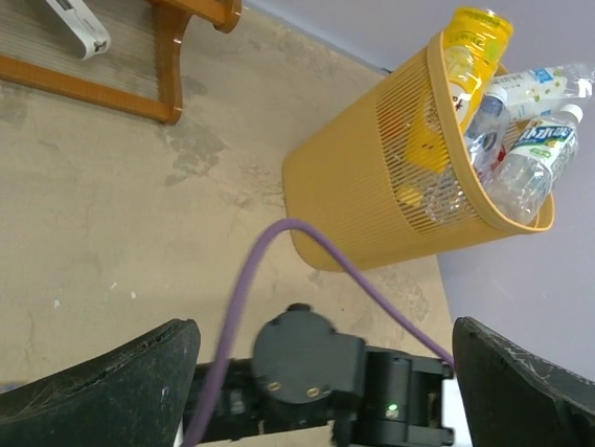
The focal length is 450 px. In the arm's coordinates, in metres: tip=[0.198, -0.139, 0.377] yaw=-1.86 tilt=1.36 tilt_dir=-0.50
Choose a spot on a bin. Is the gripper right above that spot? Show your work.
Bin: pixel (357, 185)
Spot straight below the gripper: (32, 407)
Offset right in the picture ≈ 0.247 m
Offset up in the picture ≈ 0.272 m
Picture right, in the arm's axes = (cos(yaw), sin(yaw)) = (cos(-1.86), sin(-1.86)) = (-0.285, -0.958)
Picture up, in the arm's axes = (-sin(yaw), cos(yaw)) = (0.958, -0.285)
Move = offset right · picture right + offset up · picture up = 0.247 · (-0.285, -0.958) + 0.272 · (0.958, -0.285) = (0.190, -0.314) m
Goal = tip + move = (0.198, -0.139) + (0.190, -0.314) = (0.388, -0.453) m
Length of the move = √(0.190² + (-0.314)²) = 0.367 m
Lined up (within 0.02 m)? 0.367 ≥ 0.02, so no
